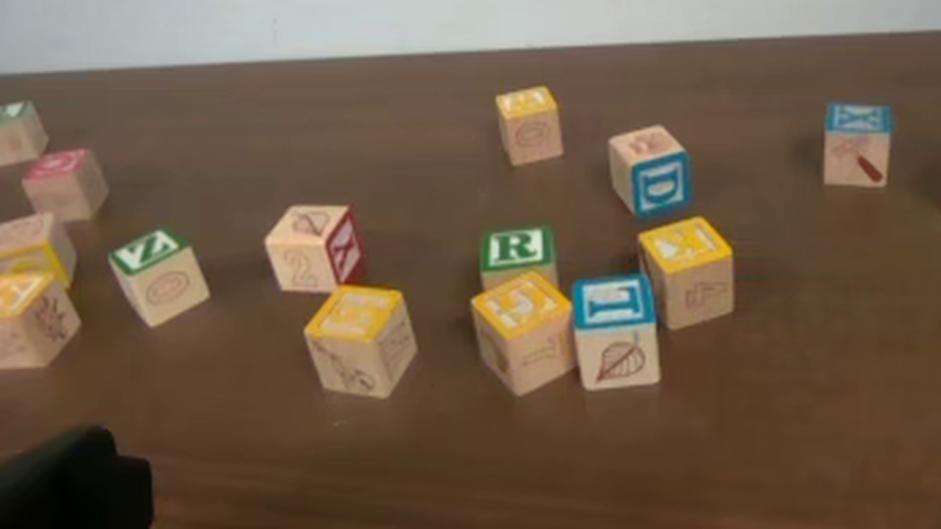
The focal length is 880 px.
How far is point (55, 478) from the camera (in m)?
0.08
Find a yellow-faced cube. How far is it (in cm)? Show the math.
Position in the image: (524, 337)
Edge pixels: (504, 283), (550, 381)
Size in the image = √((550 - 504)² + (381 - 283)²) = 108 px
Actual size ≈ 4.2 cm
Depth = focal length · actual size / size in the image = 880 · 4.2 / 108 = 34.2 cm
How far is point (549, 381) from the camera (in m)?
0.35
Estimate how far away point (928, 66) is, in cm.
54.4
